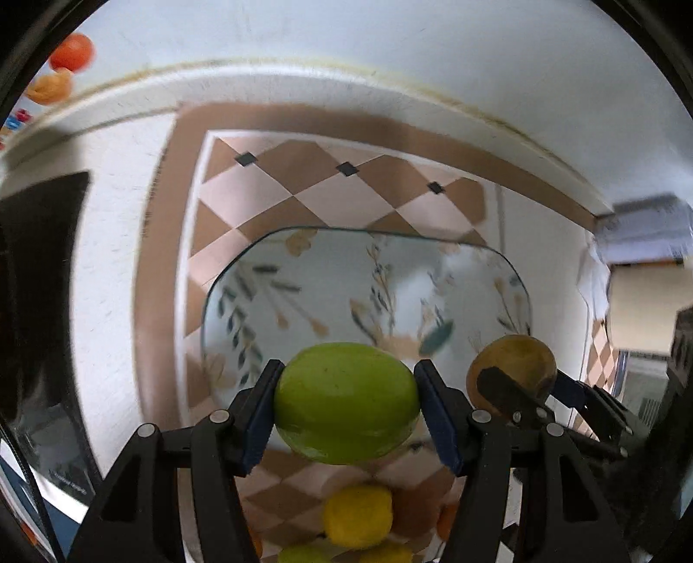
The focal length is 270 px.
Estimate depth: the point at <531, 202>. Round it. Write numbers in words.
Ten inches.
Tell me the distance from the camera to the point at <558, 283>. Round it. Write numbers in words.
Ten inches.
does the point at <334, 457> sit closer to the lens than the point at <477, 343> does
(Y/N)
Y.
